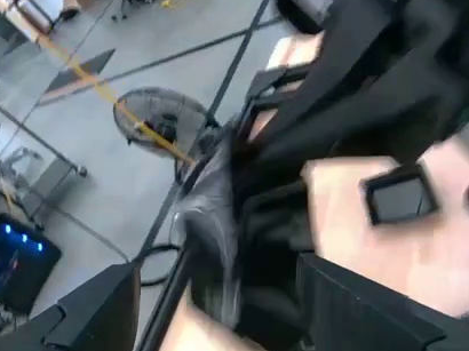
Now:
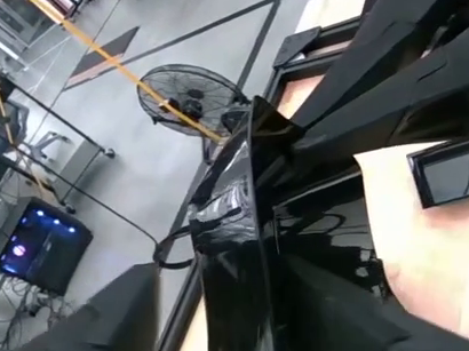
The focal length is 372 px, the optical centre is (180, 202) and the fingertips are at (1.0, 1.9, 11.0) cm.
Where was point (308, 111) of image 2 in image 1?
[264, 135]
